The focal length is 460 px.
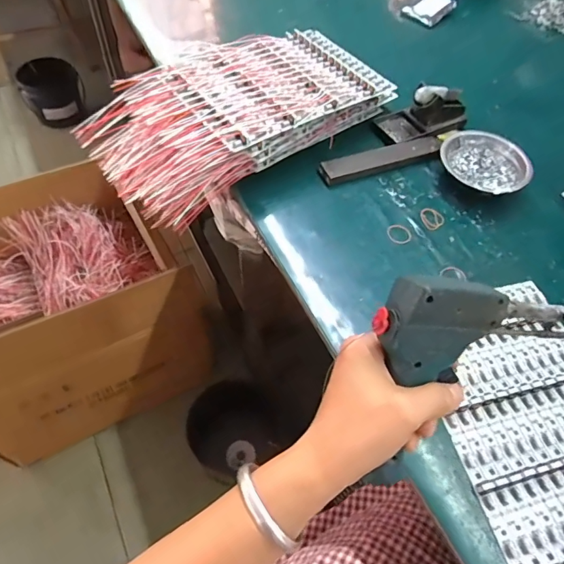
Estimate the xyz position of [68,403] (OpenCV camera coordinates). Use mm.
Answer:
(-416, 237, 909)

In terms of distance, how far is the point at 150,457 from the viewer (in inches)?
43.68

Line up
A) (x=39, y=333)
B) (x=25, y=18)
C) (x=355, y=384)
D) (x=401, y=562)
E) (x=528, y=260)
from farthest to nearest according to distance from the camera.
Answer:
(x=25, y=18)
(x=39, y=333)
(x=528, y=260)
(x=401, y=562)
(x=355, y=384)

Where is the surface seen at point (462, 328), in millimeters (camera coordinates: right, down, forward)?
(118, 30, 295)

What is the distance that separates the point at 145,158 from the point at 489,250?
1.534ft

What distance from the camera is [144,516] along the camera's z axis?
106.9 cm

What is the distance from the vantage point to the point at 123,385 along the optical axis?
984mm

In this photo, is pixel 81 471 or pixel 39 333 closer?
pixel 39 333

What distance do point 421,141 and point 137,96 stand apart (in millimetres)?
418

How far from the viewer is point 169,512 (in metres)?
1.083

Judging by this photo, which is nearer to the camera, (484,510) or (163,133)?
(484,510)

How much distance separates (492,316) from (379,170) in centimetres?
41.3

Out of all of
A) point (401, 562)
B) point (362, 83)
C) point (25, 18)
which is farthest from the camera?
point (25, 18)

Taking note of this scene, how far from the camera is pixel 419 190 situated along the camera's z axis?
657 millimetres

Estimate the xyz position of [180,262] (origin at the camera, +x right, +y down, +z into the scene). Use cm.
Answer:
(-21.3, -4.2, 96.6)

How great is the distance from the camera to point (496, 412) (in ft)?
1.536

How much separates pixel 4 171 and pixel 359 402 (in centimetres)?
171.5

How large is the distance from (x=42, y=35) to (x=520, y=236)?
1.946 metres

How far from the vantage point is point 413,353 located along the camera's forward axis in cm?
29.0

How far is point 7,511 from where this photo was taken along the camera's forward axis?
3.422 ft

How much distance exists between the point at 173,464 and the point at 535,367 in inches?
34.97

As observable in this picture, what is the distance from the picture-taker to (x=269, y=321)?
1002mm

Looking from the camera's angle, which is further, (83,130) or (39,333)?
(39,333)
